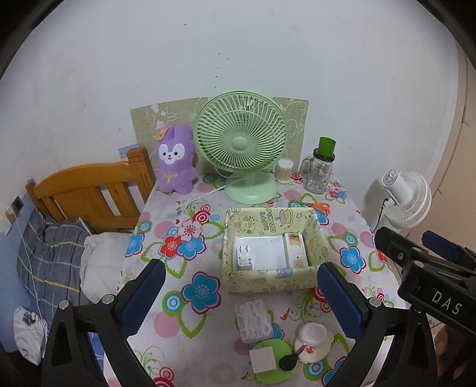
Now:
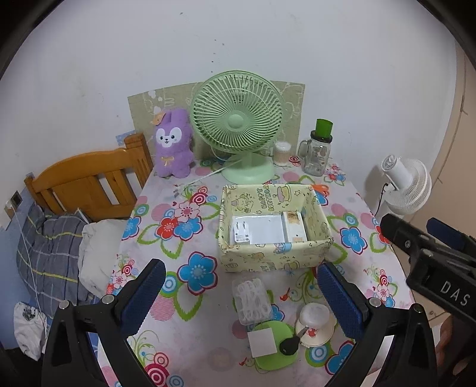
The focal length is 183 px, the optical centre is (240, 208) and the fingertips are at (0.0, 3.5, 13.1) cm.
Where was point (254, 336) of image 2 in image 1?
[255, 354]
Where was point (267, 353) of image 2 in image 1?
[268, 369]
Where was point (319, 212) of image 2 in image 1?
[319, 236]
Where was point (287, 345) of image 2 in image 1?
[286, 361]
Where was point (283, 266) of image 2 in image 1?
[284, 287]
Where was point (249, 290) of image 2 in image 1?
[250, 311]
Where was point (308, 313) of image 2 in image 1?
[306, 332]
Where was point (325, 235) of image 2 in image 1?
[325, 259]
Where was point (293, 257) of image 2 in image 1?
[294, 281]
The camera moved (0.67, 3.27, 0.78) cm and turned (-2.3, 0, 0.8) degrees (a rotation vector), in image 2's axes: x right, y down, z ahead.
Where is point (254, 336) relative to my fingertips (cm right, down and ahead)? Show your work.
In image 1: (255, 354)
Lens distortion: too large to triangulate
Estimated depth ~ 23.4 cm
Right of the camera ~ 2.2 cm
Down from the camera ~ 19.9 cm
Offset = (right, down, depth) - fingertips = (2.2, 19.9, 23.4) - (0.0, 3.5, 13.1) = (2.2, 16.4, 10.3) cm
Would closing now pinch that exact spot? no
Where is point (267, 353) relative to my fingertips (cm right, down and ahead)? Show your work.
In image 1: (268, 369)
Lens distortion: too large to triangulate
Estimated depth ~ 21.2 cm
Right of the camera ~ 4.2 cm
Down from the camera ~ 22.1 cm
Offset = (right, down, depth) - fingertips = (4.2, 22.1, 21.2) - (0.0, 3.5, 13.1) = (4.2, 18.6, 8.1) cm
Would closing now pinch that exact spot? no
